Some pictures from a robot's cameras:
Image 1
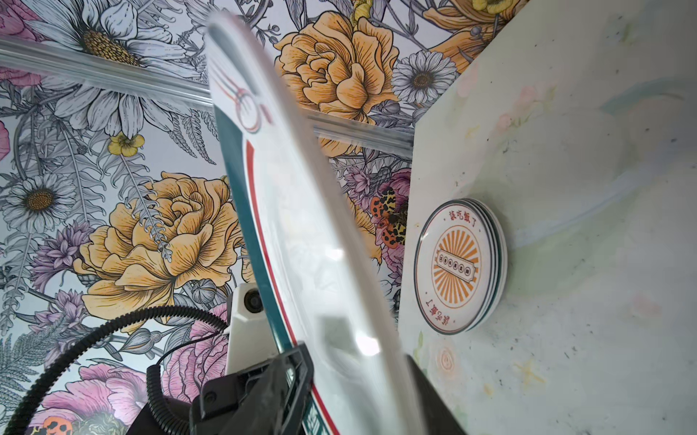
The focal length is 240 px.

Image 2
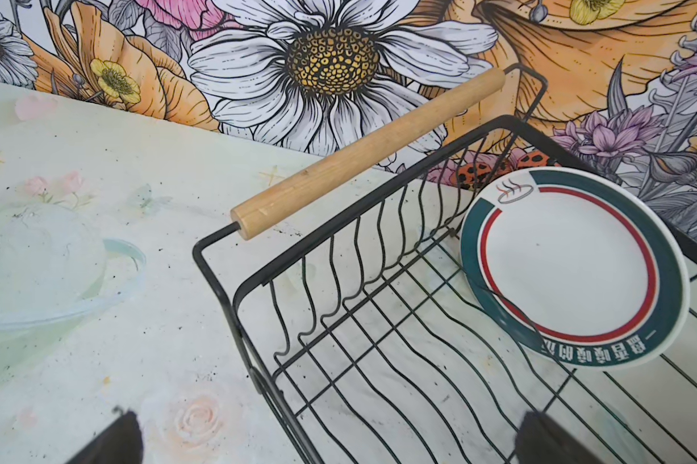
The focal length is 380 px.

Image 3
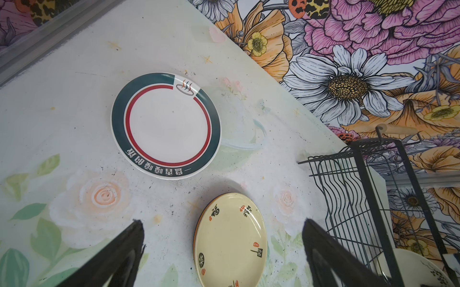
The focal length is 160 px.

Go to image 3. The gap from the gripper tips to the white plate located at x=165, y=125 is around 223 millimetres.
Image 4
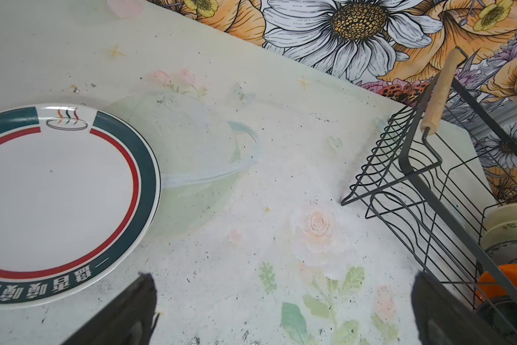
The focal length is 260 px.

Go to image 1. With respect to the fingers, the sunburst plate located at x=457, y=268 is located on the right.
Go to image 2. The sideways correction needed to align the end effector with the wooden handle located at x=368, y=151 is 27 millimetres right.
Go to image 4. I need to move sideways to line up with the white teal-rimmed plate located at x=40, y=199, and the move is 231 millimetres left.
